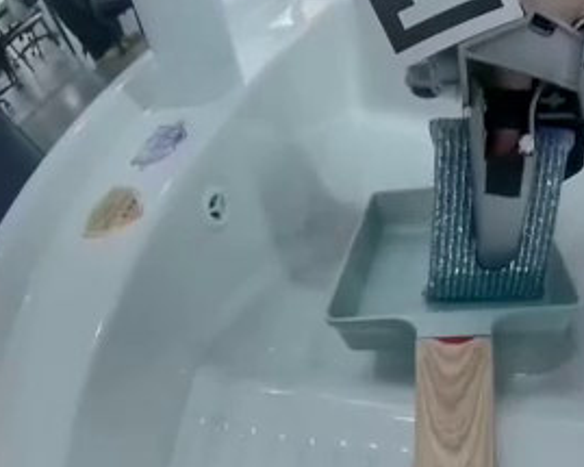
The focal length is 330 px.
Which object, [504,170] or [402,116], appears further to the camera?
[402,116]

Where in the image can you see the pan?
(376, 285)

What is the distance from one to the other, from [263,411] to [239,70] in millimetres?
233

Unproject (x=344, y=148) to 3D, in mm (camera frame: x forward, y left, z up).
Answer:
(379, -53, 95)

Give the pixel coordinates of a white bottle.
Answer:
(176, 3)

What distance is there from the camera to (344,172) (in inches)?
14.27

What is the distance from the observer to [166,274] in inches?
8.07

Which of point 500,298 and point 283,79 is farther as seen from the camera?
point 283,79

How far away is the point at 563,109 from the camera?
14.0 centimetres

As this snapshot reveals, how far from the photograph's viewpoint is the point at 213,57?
0.247 m

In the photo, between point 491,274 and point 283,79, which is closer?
point 491,274

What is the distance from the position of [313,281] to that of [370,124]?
0.222 m

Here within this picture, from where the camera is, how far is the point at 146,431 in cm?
17.6

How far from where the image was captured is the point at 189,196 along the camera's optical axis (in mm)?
222

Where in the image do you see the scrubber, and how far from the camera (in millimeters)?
(452, 231), 178 millimeters

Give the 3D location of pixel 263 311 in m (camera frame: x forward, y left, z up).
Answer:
(0.263, 0.023, -0.059)

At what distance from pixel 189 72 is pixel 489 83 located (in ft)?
0.653

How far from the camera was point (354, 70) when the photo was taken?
39.2 cm

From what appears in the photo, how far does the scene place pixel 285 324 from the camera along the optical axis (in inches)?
9.87

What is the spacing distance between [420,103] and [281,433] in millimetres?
371
